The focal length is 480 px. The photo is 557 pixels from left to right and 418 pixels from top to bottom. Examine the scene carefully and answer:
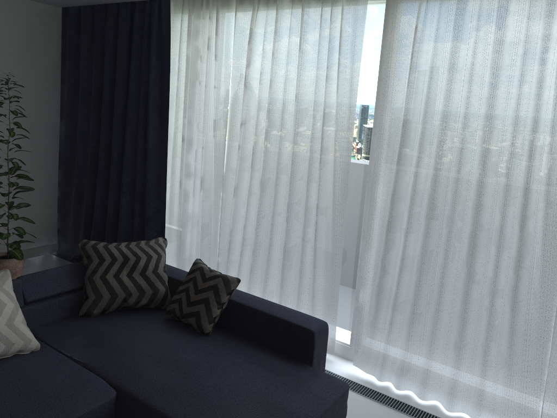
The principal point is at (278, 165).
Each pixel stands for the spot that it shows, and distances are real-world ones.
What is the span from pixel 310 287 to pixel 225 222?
89 centimetres

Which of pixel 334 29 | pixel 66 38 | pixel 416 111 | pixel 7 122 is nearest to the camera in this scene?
pixel 416 111

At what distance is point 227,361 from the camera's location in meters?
2.64

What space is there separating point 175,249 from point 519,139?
2.93 meters

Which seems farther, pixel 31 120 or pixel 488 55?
pixel 31 120

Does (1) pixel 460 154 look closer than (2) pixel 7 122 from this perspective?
Yes

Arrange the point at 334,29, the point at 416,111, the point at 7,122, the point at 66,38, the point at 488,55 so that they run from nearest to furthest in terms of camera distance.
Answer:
the point at 488,55 → the point at 416,111 → the point at 334,29 → the point at 7,122 → the point at 66,38

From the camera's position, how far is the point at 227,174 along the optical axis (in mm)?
3850

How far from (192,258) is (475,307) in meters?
2.30

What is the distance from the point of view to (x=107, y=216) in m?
4.56

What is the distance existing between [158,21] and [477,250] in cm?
310

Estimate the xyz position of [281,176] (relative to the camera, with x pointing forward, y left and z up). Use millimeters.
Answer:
(3571, -22, -78)

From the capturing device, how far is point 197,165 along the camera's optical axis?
4029 millimetres

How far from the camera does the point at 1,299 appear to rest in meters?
2.54

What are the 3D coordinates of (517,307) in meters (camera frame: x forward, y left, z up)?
(2.63, -1.30, -0.77)

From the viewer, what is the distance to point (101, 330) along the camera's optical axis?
286cm

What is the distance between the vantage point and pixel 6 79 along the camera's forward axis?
4.06 metres

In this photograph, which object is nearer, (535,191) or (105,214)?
(535,191)

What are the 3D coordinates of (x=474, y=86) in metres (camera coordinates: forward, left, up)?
(2.73, -1.11, 0.45)

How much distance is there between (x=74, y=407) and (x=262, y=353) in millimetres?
1018

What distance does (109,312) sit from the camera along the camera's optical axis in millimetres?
3142

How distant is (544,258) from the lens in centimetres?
257

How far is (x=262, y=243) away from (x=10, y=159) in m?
2.38
